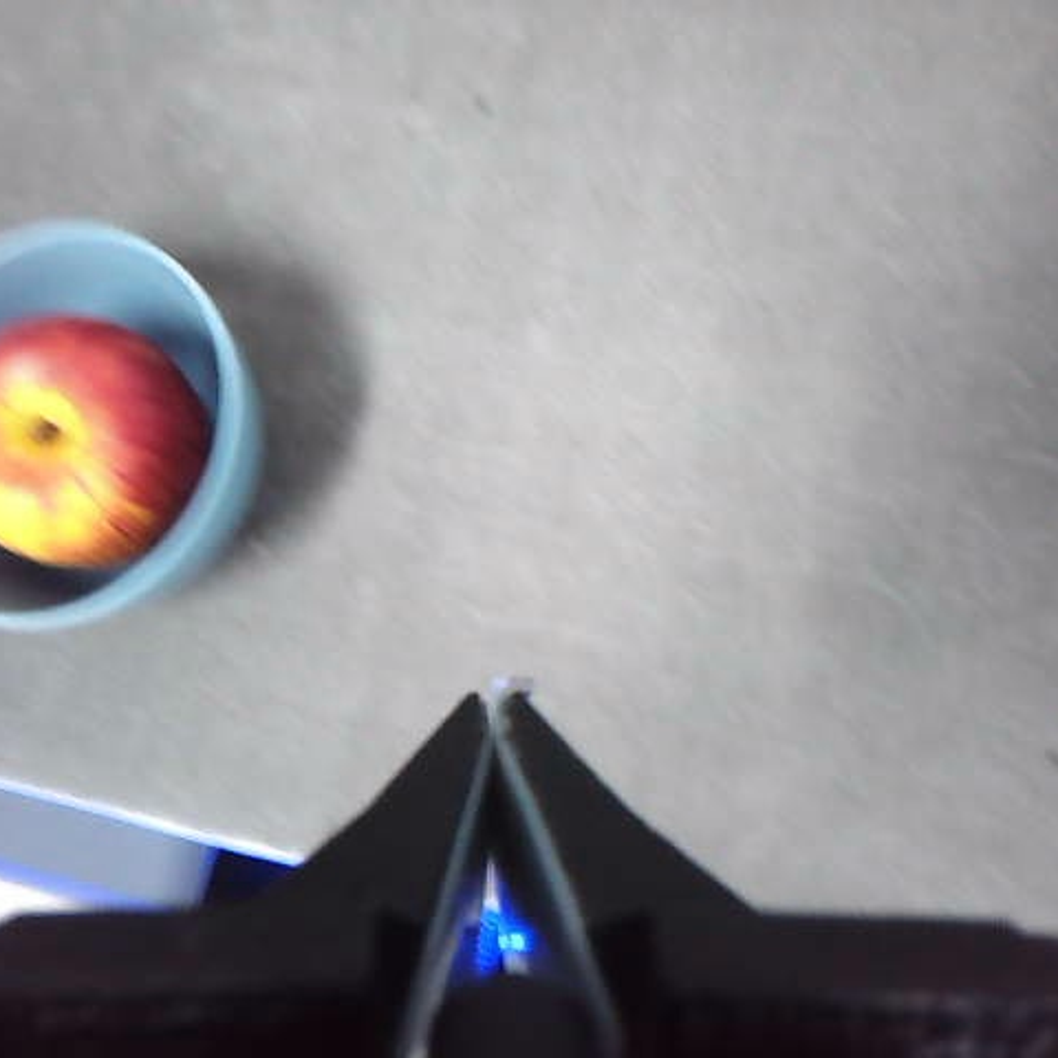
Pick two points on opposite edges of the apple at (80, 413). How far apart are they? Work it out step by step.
True size ≈ 7.2 cm
Edge pixels: (13, 549), (122, 330)
Size in pixels = √((122 - 13)² + (549 - 330)²) = 245 px
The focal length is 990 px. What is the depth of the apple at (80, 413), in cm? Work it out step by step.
Distance from the camera = focal length · true size / size in pixels = 990 · 7.2 / 245 = 29.1 cm
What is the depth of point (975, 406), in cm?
29.8
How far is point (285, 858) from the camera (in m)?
0.314
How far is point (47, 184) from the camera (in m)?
0.385
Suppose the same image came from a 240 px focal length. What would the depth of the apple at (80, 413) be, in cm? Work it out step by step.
Distance from the camera = focal length · true size / size in pixels = 240 · 7.2 / 245 = 7.1 cm
